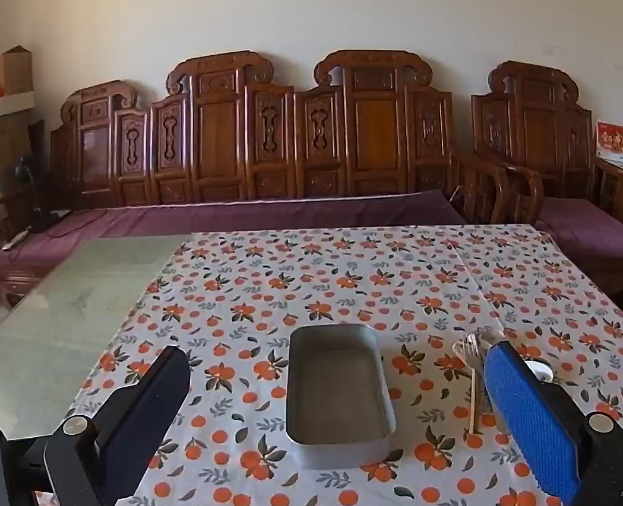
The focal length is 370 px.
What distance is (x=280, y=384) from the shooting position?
49.9 centimetres

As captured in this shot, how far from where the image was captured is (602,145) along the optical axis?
54.72 inches

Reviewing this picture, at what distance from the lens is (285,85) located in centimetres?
153.4

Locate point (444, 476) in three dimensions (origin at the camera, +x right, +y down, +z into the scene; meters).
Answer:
(0.146, 0.257, 0.340)

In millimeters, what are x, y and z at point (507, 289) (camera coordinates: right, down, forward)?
(397, 77, 665)

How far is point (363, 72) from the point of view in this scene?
1449 mm

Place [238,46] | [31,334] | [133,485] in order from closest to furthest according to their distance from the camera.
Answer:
[133,485]
[31,334]
[238,46]

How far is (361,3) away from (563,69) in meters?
1.072

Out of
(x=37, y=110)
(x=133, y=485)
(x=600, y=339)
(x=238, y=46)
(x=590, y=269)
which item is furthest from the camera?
(x=37, y=110)

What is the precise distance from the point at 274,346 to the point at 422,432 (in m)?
0.270

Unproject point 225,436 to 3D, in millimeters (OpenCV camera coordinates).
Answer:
(-112, 234, 416)

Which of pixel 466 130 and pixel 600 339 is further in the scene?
pixel 466 130

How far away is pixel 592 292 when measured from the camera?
2.019 feet

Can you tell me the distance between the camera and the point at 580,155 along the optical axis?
55.84 inches

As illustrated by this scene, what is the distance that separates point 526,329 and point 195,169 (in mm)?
1496

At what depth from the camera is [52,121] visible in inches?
64.58

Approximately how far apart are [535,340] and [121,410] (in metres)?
0.625

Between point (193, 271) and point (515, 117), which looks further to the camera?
point (515, 117)

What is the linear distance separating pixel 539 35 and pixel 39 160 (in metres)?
2.765

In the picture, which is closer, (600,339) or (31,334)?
(600,339)

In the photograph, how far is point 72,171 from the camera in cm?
166.3

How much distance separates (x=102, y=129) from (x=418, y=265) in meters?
1.700

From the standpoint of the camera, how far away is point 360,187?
5.164 feet
